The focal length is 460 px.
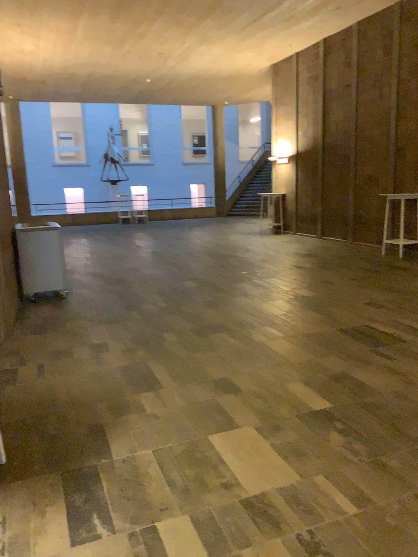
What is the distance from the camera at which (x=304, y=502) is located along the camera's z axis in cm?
221

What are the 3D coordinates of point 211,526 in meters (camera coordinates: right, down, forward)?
(0.01, 1.13, 2.06)

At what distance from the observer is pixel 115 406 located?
323cm

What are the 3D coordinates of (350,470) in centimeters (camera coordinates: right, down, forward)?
(76, 105, 245)

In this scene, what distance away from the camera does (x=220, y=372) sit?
3771 millimetres

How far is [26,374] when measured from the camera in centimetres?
383

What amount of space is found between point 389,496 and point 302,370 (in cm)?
156

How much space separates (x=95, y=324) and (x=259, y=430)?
261 centimetres

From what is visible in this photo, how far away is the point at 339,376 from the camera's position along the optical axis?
3625mm

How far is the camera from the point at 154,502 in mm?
2250

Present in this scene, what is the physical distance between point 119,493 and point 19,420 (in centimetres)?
112

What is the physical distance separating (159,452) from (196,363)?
1.32m

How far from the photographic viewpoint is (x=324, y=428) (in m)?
2.86

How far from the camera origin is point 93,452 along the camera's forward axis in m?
2.69

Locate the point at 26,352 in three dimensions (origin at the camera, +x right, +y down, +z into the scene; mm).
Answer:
(-1691, 745, 4297)

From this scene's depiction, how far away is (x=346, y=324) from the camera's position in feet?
16.1
